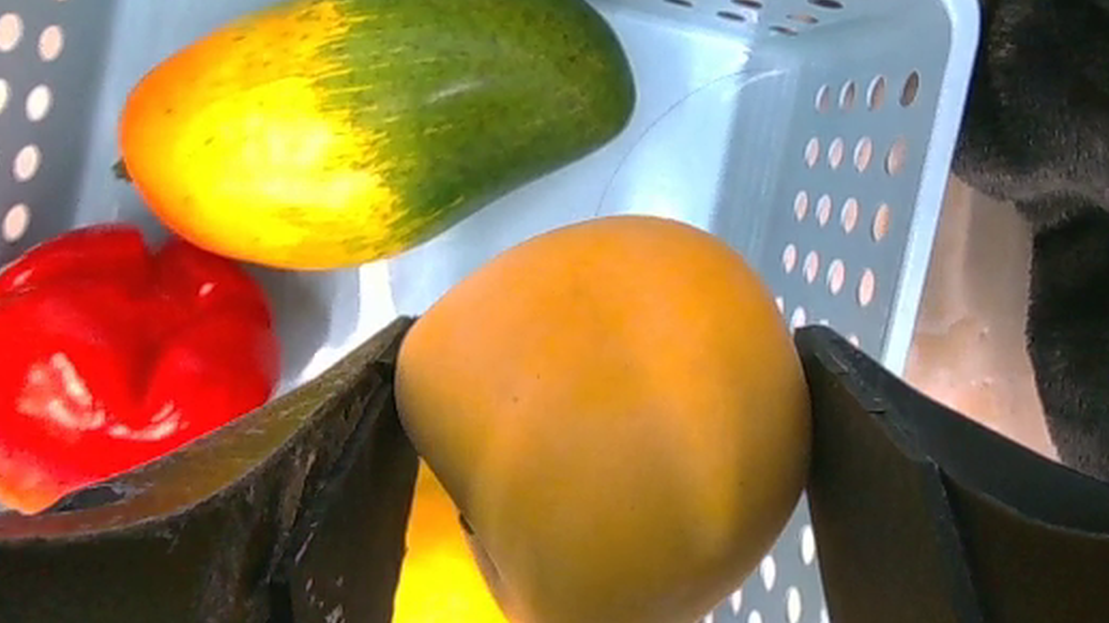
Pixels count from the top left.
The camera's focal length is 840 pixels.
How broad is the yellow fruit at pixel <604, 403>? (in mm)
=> 51 mm
